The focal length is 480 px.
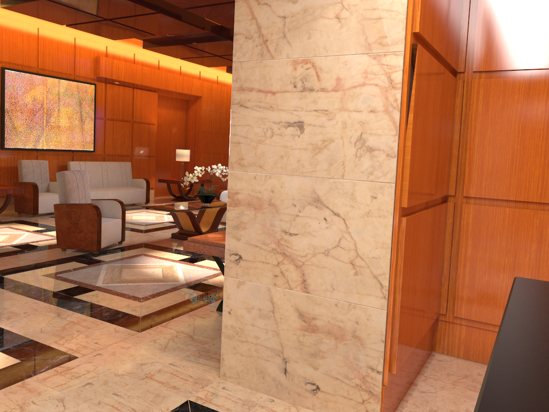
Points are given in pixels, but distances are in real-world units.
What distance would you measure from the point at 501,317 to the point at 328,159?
64.9 inches

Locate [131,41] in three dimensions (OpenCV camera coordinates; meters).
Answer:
(-3.30, -3.35, 10.92)

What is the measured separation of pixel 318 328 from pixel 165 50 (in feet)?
27.7

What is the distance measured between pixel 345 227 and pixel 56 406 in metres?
1.69

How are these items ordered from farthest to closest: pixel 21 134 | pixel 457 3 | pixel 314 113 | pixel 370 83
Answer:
pixel 21 134 > pixel 457 3 > pixel 314 113 > pixel 370 83

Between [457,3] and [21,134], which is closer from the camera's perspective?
[457,3]

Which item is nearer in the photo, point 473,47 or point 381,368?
point 381,368

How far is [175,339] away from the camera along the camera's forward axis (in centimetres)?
328

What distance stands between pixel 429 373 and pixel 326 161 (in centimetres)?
157

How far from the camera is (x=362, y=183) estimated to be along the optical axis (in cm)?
226

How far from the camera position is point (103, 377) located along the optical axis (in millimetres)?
2693

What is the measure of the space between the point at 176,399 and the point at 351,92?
71.3 inches

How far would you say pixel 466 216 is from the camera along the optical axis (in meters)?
3.09

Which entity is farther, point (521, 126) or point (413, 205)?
point (521, 126)

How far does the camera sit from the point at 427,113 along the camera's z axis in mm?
2424

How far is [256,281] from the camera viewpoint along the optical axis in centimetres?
259

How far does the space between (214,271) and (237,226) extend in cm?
263

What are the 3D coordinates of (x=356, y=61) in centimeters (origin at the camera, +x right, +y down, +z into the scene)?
(39, -59, 225)

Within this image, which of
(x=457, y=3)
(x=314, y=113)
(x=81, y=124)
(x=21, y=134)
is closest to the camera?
(x=314, y=113)

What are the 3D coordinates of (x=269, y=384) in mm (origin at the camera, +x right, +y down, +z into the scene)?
(-28, 1070, 2569)

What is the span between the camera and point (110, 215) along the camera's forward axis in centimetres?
623

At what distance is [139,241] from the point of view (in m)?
6.58

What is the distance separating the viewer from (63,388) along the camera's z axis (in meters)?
2.55
